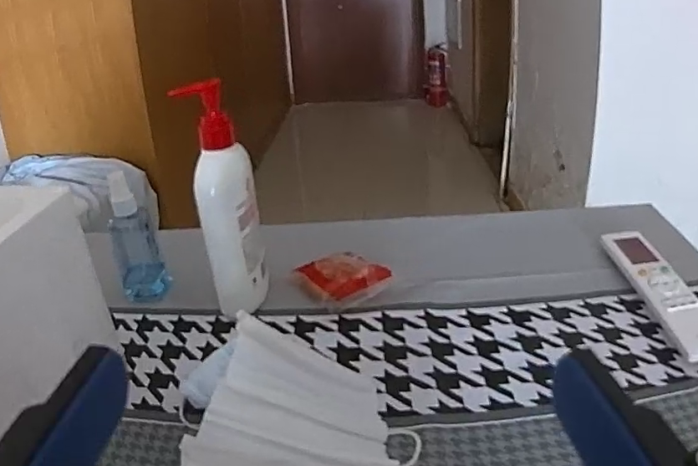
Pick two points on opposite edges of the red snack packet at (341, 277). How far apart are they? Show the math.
Real size ≈ 7.9 cm
Endpoints: (301, 287), (388, 267)
Size in the image = √((388 - 301)² + (287 - 267)²) = 89 px
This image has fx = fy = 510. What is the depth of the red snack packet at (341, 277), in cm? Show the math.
Distance = focal length · real size / size in the image = 510 · 7.9 / 89 = 45.3 cm
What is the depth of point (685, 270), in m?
0.428
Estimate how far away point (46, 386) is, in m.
0.270
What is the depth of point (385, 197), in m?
2.376
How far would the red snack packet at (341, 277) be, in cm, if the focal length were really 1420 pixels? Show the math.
Distance = focal length · real size / size in the image = 1420 · 7.9 / 89 = 126.0 cm
